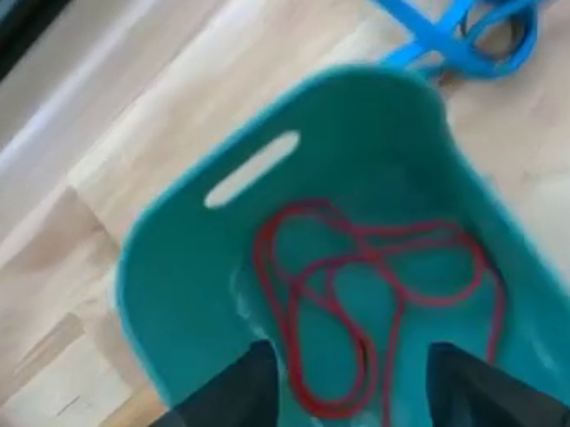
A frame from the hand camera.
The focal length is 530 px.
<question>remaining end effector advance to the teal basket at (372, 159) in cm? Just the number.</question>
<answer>8.7</answer>
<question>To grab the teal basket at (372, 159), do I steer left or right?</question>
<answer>right</answer>
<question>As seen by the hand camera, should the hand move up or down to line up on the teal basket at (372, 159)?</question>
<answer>up</answer>
